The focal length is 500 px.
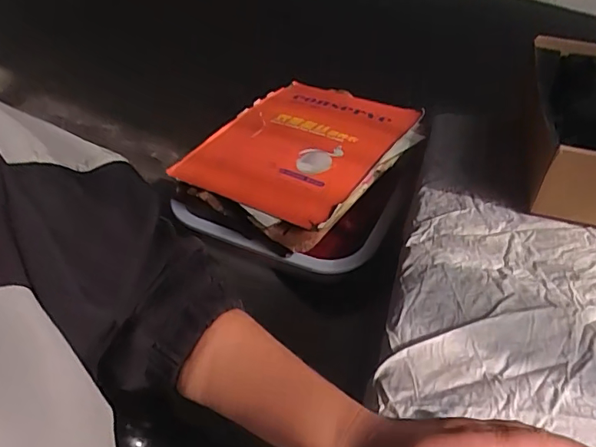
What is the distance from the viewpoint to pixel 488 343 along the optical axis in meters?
0.429

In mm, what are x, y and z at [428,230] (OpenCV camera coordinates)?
(143, 8, 539)

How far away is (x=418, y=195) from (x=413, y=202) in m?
0.011

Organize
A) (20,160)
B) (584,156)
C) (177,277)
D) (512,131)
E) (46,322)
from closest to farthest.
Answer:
(46,322) → (20,160) → (177,277) → (584,156) → (512,131)

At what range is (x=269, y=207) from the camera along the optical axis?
599mm

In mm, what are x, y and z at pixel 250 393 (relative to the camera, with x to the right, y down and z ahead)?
(-29, 104, 306)

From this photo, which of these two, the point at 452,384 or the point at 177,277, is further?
the point at 452,384

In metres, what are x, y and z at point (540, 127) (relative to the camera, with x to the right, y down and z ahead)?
(0.319, -0.126, 0.642)

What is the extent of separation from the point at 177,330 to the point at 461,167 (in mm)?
460

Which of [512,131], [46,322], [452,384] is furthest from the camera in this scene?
[512,131]

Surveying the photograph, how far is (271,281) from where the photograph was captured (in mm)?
684

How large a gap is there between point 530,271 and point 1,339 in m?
0.457

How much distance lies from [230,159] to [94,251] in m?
0.430

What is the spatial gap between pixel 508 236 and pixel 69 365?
1.498ft

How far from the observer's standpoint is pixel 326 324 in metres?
0.672

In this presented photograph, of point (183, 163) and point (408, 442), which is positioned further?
point (183, 163)

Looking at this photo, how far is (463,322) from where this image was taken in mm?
443

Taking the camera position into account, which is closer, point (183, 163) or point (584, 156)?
point (584, 156)

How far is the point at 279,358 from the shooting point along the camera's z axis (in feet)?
1.042

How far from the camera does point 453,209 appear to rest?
0.562 metres

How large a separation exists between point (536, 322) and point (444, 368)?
0.332ft

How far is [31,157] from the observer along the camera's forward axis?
250 mm

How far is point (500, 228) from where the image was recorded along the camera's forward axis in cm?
54.1
